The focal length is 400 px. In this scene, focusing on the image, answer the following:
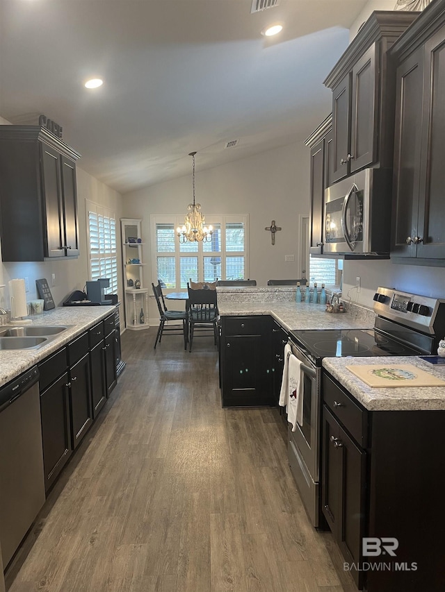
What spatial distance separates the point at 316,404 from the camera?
2.04m

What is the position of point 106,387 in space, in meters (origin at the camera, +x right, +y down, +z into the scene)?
(-1.09, 0.86, 3.70)

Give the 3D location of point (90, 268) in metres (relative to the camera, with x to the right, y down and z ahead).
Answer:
(-1.82, -0.38, 5.45)

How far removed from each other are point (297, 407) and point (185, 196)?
611cm

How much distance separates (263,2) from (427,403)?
248cm

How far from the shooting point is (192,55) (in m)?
2.91

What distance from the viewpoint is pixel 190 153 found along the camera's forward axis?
19.5 ft

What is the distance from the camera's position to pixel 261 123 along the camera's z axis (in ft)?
17.8

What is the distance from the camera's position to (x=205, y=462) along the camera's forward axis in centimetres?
280

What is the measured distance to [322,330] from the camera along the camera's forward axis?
2662mm

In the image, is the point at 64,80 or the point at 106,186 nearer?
the point at 64,80

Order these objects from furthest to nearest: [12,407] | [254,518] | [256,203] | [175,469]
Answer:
[256,203], [175,469], [254,518], [12,407]

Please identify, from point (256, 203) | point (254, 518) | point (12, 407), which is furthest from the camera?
point (256, 203)

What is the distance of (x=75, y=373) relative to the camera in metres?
2.82

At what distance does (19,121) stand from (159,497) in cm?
314

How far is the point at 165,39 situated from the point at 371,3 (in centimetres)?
156

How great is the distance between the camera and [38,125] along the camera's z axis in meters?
3.03

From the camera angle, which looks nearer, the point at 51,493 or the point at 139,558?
the point at 139,558

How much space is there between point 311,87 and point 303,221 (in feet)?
11.7

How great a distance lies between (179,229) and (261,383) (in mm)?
3943

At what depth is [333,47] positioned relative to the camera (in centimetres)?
353

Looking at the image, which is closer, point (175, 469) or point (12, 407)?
point (12, 407)

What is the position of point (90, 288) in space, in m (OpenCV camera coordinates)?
(-1.56, -0.09, 4.66)
